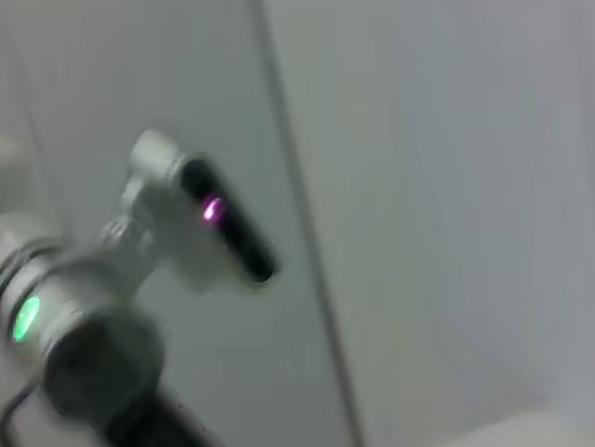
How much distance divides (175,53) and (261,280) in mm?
893

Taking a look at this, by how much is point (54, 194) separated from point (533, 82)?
0.854 metres

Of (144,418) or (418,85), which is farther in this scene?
(418,85)

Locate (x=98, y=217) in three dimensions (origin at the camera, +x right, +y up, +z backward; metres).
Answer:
(-0.299, 0.009, -1.319)

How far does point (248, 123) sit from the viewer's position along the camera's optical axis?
51.62 inches

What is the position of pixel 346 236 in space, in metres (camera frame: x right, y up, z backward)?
(0.064, -0.017, -1.134)

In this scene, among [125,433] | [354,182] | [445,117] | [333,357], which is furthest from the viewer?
[333,357]

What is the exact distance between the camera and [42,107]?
1280 millimetres

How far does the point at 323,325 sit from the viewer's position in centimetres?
137.7

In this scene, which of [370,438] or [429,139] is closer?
[429,139]

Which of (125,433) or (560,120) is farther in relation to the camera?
(560,120)

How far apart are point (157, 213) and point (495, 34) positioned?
33.1 cm

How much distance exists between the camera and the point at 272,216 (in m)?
1.336

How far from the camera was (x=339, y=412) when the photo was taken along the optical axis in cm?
141.2

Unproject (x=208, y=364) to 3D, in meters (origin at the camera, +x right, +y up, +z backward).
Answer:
(-0.140, -0.223, -1.377)

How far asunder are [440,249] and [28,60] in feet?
2.315

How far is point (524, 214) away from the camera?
2.275 feet

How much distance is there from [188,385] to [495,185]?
0.792 m

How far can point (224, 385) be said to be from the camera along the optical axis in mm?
1387

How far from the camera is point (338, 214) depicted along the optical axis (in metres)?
1.140

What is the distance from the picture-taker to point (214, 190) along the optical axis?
441 mm

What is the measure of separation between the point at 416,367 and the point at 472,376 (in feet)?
0.483

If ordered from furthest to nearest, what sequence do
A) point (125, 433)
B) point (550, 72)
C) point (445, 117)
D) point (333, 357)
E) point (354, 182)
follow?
point (333, 357)
point (354, 182)
point (445, 117)
point (550, 72)
point (125, 433)
